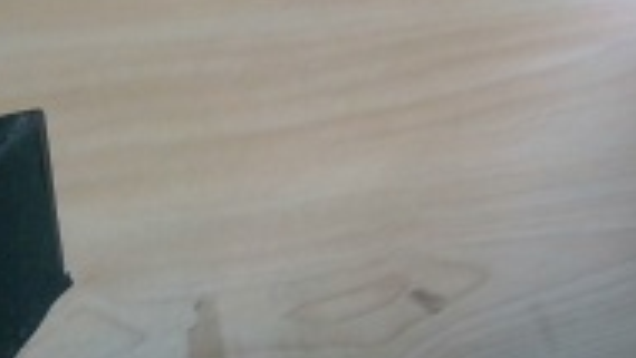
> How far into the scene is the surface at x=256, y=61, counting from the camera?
261 mm
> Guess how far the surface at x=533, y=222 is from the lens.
231 mm
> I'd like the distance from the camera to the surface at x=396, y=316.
210 mm
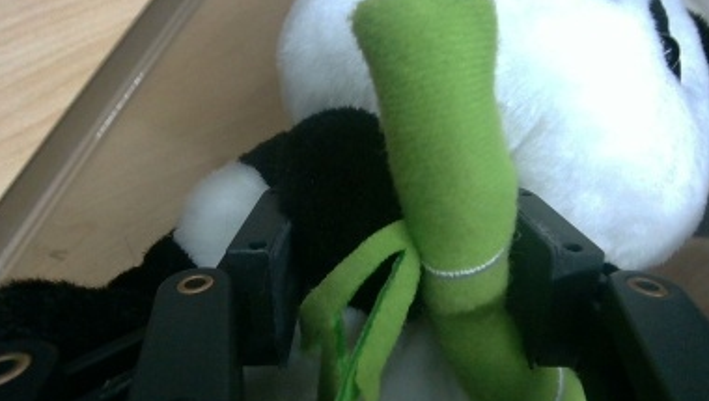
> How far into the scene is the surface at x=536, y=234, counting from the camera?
79 mm
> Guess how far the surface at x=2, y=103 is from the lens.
218 mm
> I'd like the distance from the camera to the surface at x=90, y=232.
201 mm
